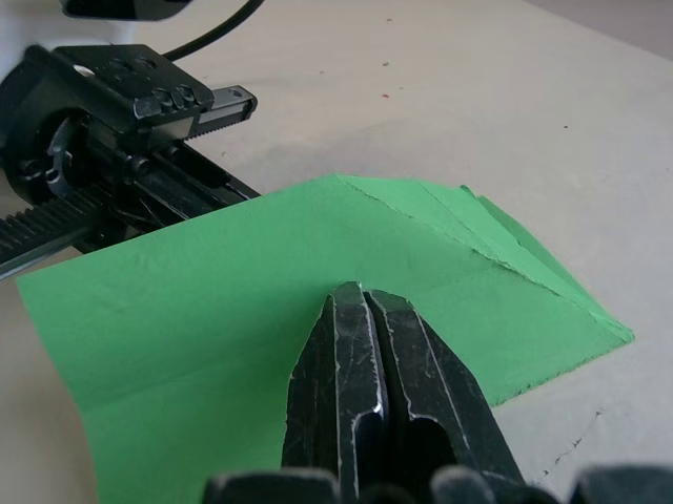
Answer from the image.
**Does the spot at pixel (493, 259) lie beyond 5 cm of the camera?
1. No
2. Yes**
2.

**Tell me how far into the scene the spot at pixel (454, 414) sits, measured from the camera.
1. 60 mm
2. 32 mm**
1.

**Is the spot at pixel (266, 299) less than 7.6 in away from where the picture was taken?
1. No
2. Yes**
2.

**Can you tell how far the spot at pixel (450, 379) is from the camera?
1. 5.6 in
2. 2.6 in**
2.

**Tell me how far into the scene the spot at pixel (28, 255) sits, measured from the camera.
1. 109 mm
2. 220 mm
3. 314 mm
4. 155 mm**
1.

